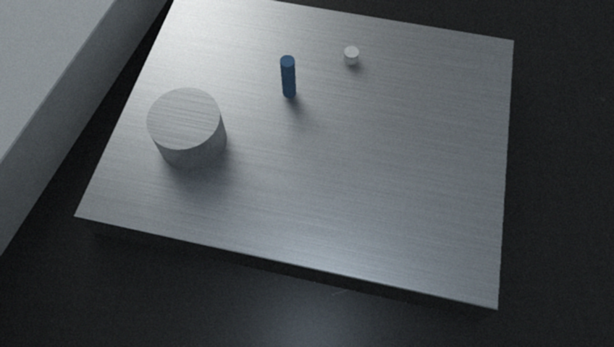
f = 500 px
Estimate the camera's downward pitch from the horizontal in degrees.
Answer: 64
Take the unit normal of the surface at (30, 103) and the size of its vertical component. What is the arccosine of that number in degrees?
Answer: 0
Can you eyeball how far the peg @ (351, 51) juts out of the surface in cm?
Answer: 0.7
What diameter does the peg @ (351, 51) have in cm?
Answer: 0.9
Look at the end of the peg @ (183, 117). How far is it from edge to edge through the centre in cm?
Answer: 3.8
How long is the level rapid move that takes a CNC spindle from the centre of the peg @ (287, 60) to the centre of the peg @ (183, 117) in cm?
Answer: 6.3
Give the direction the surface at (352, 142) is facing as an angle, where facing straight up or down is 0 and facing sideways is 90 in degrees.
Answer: 0
